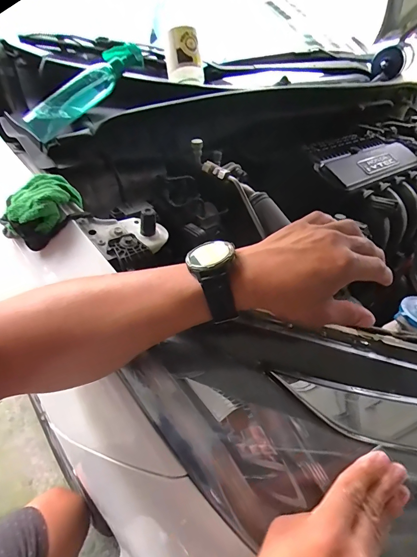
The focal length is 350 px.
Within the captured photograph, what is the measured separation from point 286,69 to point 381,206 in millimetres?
428

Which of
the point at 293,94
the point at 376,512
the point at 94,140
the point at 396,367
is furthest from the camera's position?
the point at 293,94

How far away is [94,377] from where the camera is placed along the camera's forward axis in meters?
0.329

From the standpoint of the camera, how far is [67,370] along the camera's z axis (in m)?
0.313

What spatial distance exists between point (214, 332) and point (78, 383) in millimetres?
149

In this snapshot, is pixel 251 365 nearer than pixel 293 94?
Yes

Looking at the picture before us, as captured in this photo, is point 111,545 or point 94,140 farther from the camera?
point 111,545

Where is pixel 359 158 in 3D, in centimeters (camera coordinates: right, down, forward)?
(31.2, -24.8, 72.5)

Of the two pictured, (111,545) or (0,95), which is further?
(111,545)

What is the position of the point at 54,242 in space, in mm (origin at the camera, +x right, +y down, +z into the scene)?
(-181, -42, 409)

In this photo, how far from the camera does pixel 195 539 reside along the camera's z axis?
1.833 ft

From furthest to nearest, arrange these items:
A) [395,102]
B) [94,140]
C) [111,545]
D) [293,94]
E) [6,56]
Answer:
[395,102]
[111,545]
[293,94]
[6,56]
[94,140]

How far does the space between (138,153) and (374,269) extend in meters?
0.417

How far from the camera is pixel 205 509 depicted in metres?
0.568

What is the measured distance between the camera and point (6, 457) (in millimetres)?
1003

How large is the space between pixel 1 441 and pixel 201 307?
3.582ft

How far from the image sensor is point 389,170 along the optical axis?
732 mm

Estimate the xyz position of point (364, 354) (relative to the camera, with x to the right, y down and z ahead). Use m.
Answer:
(0.167, 0.082, 0.376)

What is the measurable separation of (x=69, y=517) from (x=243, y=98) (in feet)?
2.727

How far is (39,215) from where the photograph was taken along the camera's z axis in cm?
39.0

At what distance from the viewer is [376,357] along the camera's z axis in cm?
37.7

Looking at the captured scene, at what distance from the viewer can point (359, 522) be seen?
28.3 centimetres

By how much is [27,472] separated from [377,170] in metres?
1.184
